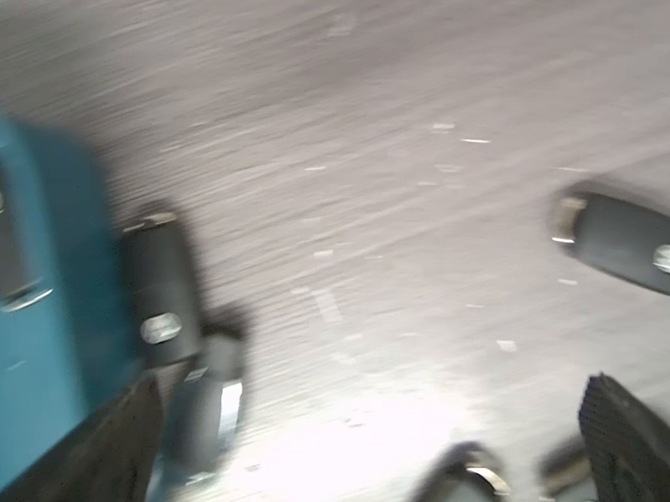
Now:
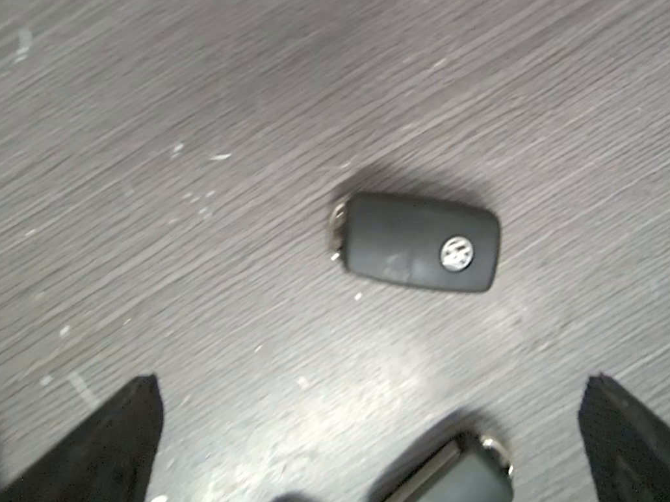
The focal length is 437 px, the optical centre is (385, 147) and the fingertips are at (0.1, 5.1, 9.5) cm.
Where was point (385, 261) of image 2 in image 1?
[610, 254]
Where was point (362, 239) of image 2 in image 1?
[593, 231]
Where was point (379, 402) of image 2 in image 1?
[571, 380]
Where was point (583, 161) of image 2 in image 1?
out of view
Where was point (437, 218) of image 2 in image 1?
[659, 227]
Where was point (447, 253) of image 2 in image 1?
[663, 258]
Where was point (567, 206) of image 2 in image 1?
out of view
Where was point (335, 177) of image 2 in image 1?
[570, 178]
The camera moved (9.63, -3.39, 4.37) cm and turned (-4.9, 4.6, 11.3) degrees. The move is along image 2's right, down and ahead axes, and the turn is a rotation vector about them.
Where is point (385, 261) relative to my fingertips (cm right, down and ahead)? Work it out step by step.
Same point in image 1: (610, 254)
Lens distortion: small
Corrected for the turn = (610, 254) rotated by (4.9, -4.6, -11.3) degrees = (577, 172)
Disparity in x = 577 - 385 = 192 px
Pixels from centre = 577 - 385 = 192 px
Depth = (focal length × move right - pixels from centre × move ahead) / disparity = (437 × 9.63 - 192 × 4.37) / 192 = (4208.31 - 839.04) / 192 = 3369.27 / 192 = 17.5 cm
Right of the camera ≈ 0.0 cm
Down from the camera ≈ 4.3 cm
Offset = (right, down, depth) - fingertips = (0.0, 4.3, 17.5) - (0.1, 5.1, 9.5) = (-0.1, -0.8, 8.0) cm
Between the fingers? no
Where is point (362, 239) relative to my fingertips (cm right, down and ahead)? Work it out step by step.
Same point in image 1: (593, 231)
Lens distortion: small
Corrected for the turn = (593, 231) rotated by (4.9, -4.6, -11.3) degrees = (558, 154)
Disparity in x = 558 - 362 = 196 px
Pixels from centre = 558 - 385 = 173 px
Depth = (focal length × move right - pixels from centre × move ahead) / disparity = (437 × 9.63 - 173 × 4.37) / 196 = (4208.31 - 756.01) / 196 = 3452.3 / 196 = 17.6 cm
Right of the camera ≈ -0.9 cm
Down from the camera ≈ 3.5 cm
Offset = (right, down, depth) - fingertips = (-0.9, 3.5, 17.6) - (0.1, 5.1, 9.5) = (-1.0, -1.6, 8.1) cm
Between the fingers? no
